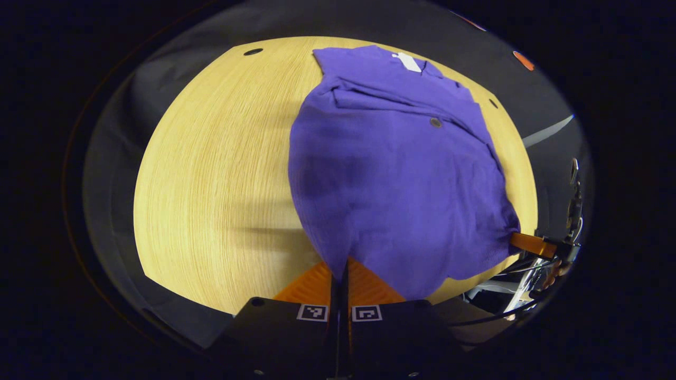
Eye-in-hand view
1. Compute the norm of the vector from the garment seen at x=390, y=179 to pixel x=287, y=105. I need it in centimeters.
19.5 cm
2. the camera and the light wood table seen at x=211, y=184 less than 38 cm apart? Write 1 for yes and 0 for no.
1
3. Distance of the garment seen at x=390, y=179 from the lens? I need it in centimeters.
20.2 cm
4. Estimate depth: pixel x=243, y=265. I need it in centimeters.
16.9 cm
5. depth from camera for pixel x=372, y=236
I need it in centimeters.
18.4 cm
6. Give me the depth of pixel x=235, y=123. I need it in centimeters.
20.1 cm
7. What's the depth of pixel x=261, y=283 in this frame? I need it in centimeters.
16.7 cm
